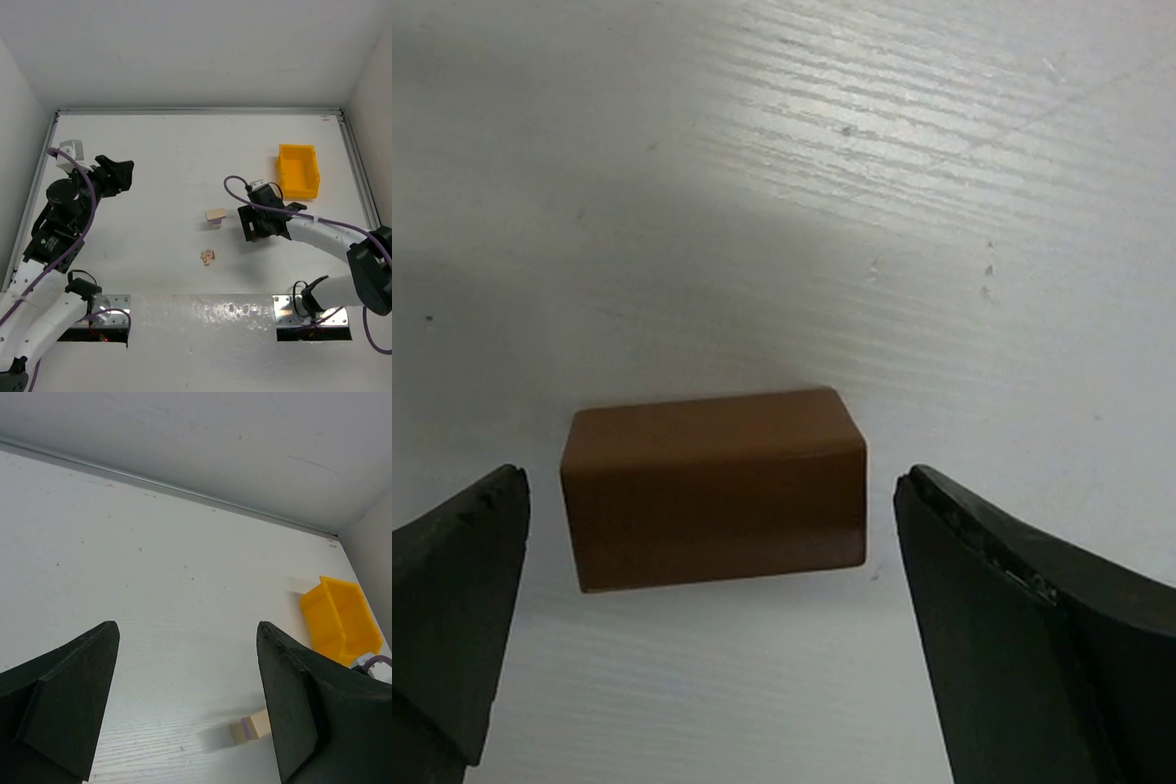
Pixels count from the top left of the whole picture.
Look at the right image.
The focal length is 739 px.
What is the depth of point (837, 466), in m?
0.14
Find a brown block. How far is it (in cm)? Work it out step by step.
Position in the image: (712, 487)
Endpoints: (564, 504), (866, 476)
Apparent span = sqrt((866 - 564)^2 + (504 - 476)^2) = 303 px
Actual span ≈ 5.8 cm
Depth = focal length * actual span / apparent span = 739 * 5.8 / 303 = 14.1 cm
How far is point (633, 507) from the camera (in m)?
0.14
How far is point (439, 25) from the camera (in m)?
0.14
